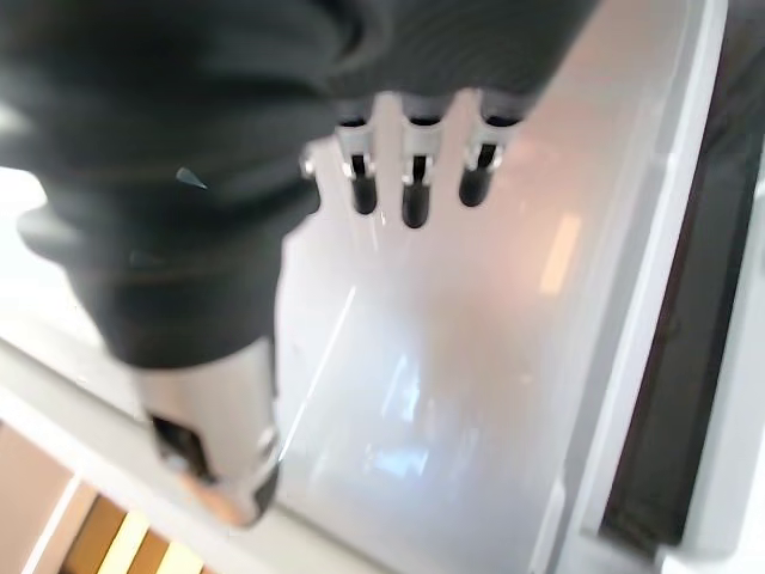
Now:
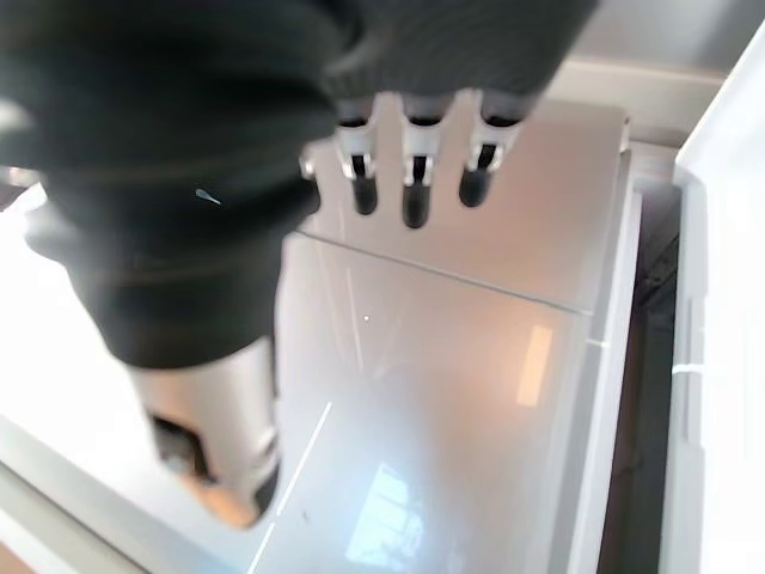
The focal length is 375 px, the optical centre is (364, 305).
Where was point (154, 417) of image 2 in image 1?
on the gripper
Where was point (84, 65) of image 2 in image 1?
on the gripper
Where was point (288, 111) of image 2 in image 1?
on the gripper
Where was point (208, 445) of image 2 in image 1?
on the gripper
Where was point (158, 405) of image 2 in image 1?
on the gripper
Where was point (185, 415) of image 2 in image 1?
on the gripper
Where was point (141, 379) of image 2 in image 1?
on the gripper
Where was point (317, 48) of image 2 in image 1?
on the gripper
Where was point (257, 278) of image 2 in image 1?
on the gripper
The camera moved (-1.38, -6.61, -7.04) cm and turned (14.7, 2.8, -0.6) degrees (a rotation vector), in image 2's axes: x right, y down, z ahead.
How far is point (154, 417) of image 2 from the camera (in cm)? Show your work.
In image 1: it moves with the camera, so can't triangulate
Estimated depth: about 6.8 cm
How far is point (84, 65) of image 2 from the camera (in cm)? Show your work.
In image 1: it moves with the camera, so can't triangulate
Estimated depth: about 4.1 cm
